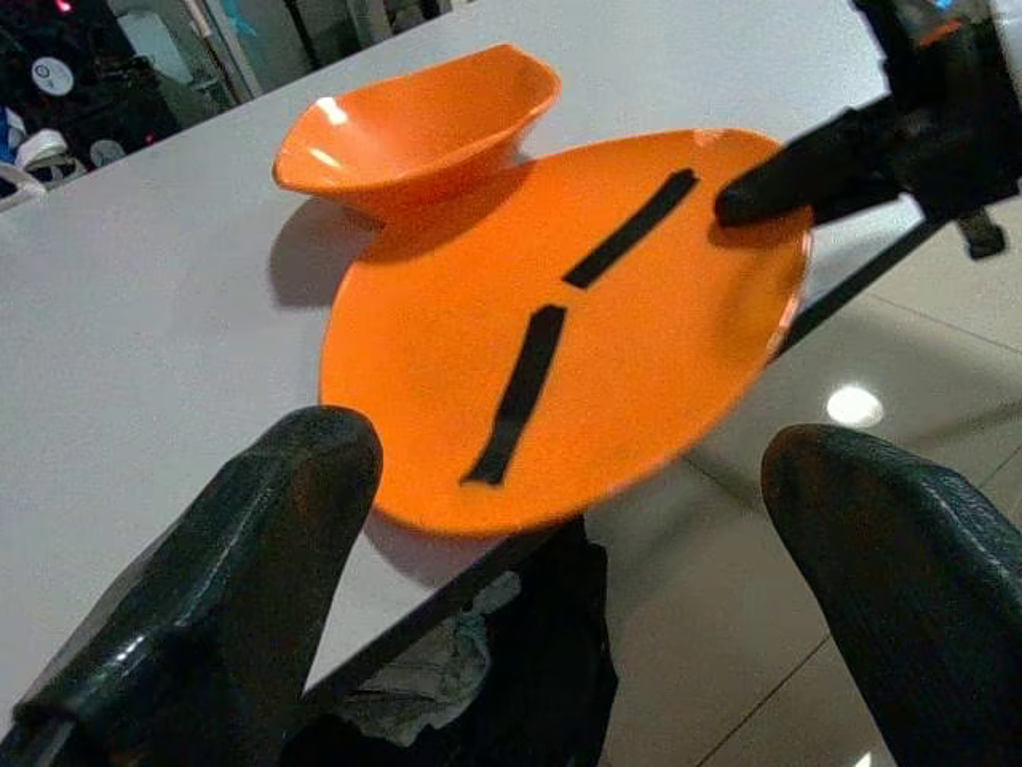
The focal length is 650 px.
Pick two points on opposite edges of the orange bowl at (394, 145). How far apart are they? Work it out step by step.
Actual span ≈ 16.5 cm
Edges: (277, 181), (554, 98)
Apparent span = √((554 − 277)² + (181 − 98)²) = 289 px
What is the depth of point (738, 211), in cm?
26.8
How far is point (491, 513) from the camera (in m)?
0.216
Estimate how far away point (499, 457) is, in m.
0.237
